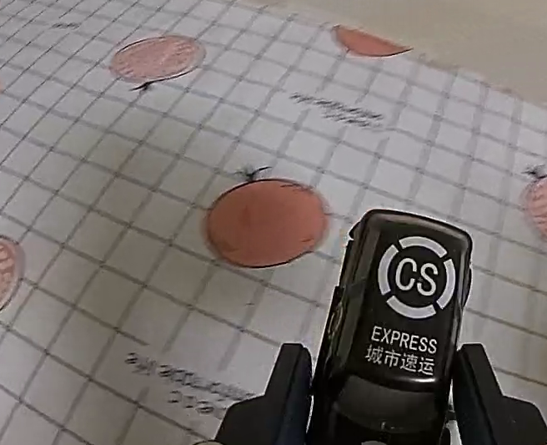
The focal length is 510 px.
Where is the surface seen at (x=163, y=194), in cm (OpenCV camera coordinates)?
(-6.7, -1.7, 30.3)

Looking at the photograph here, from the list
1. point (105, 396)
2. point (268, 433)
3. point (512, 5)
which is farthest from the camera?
point (512, 5)

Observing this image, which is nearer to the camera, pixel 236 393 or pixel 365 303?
pixel 365 303

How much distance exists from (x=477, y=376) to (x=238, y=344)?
17.1 centimetres

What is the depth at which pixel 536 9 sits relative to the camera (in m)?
0.38

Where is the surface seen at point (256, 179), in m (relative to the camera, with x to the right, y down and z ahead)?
(-0.011, -0.026, 0.311)

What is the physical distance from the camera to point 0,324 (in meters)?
0.25

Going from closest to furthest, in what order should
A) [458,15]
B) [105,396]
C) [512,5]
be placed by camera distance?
1. [105,396]
2. [512,5]
3. [458,15]

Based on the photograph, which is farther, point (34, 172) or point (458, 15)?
point (458, 15)

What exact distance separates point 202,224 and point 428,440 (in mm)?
213

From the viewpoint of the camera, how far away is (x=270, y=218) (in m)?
0.29

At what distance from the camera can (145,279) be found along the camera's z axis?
0.882ft

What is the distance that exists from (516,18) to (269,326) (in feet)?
1.15

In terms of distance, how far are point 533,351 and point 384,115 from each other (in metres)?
0.19

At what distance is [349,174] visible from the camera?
31.5cm

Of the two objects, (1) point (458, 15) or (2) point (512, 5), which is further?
(1) point (458, 15)

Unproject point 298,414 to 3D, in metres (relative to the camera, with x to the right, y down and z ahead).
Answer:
(0.004, 0.038, 0.096)

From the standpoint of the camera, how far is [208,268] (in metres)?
0.27

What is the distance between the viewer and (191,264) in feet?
0.90

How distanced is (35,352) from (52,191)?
0.10 m

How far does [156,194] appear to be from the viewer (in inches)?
11.88

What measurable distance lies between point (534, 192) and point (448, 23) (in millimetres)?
207

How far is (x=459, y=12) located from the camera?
0.42m
